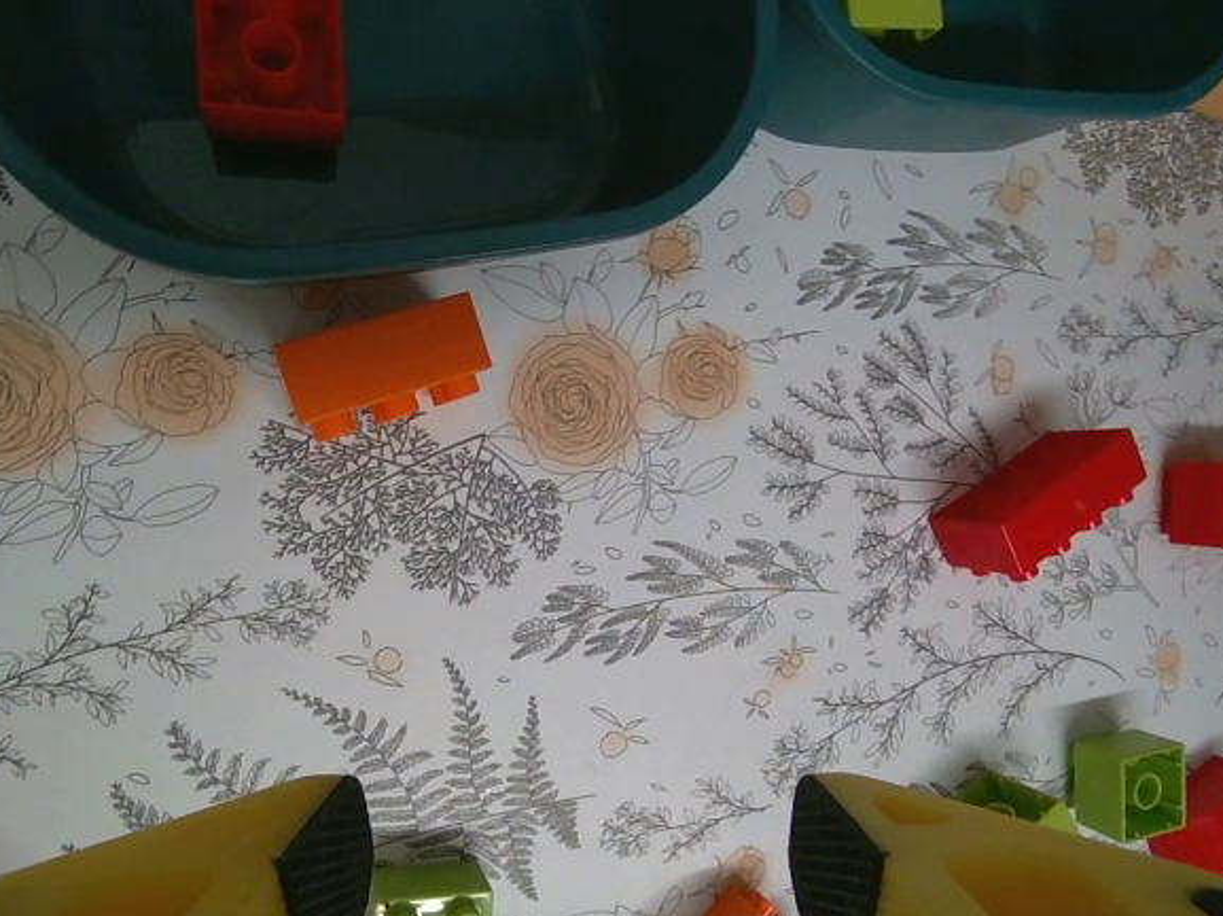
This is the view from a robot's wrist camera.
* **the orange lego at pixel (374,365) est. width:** 0.02 m
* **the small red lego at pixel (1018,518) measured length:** 0.07 m
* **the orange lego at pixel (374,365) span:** 0.05 m
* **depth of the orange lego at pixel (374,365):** 0.19 m
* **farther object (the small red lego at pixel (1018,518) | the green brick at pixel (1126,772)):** the green brick
